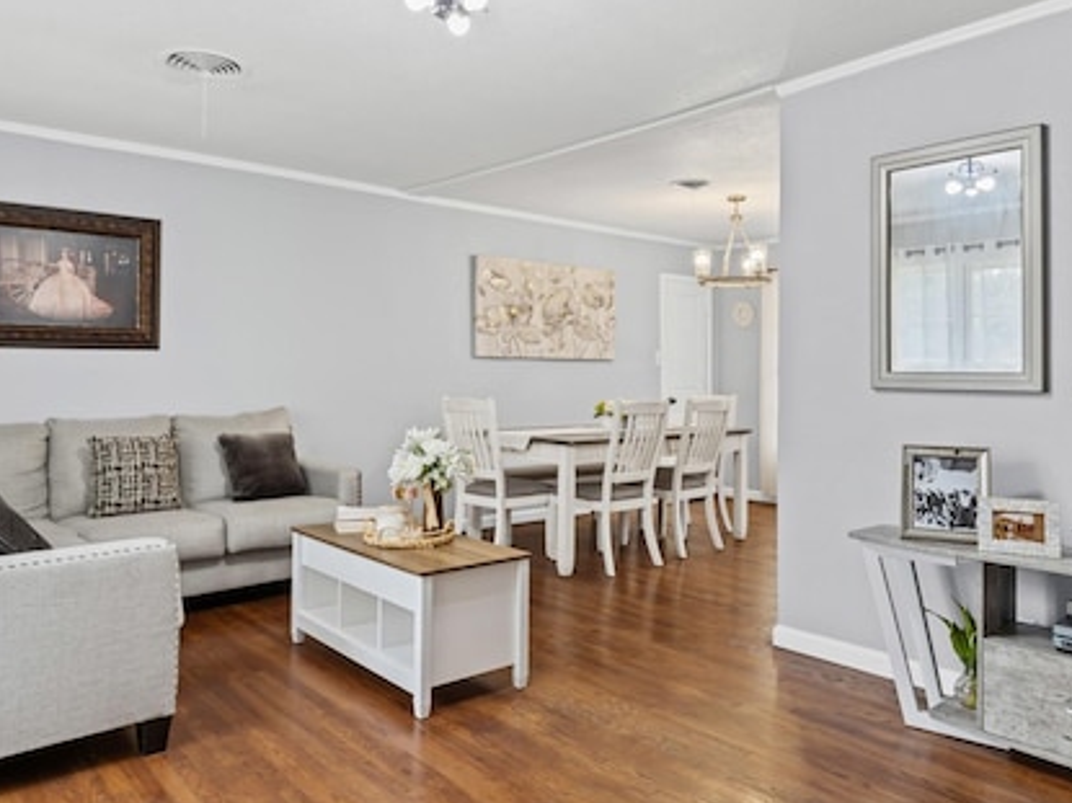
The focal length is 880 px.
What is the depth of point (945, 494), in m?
2.873
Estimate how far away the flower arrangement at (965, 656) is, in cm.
288.1
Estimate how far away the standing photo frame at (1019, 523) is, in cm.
260.2
